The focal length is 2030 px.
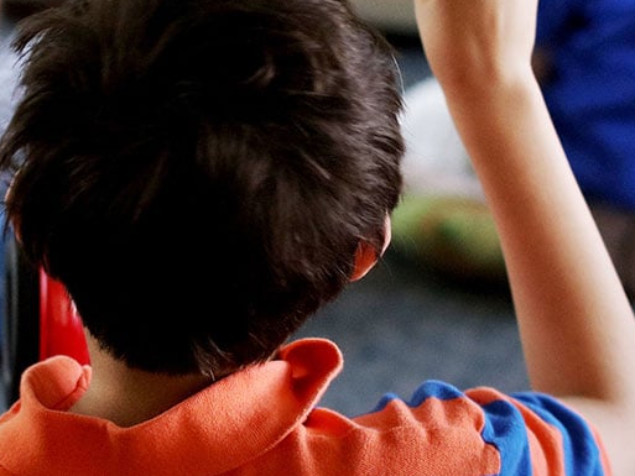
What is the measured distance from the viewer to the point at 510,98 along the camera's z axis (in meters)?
0.76

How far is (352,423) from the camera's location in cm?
77

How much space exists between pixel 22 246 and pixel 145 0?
0.10 m

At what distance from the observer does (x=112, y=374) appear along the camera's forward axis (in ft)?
2.50

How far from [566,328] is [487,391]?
4 centimetres

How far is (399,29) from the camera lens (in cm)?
323

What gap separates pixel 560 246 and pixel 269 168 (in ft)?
0.50

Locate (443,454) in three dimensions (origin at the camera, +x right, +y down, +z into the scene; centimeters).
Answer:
(5, 8, 76)

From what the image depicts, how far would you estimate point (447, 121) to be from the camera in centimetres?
237

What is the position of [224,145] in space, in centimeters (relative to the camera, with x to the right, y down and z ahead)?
(-3, -3, 68)

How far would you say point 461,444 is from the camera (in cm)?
76

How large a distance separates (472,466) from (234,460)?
3.7 inches

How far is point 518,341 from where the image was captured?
2223 mm

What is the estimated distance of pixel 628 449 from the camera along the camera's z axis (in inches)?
32.7

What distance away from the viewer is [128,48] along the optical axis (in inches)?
27.1

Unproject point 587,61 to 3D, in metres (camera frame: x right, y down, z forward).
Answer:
(0.30, -0.20, 2.29)
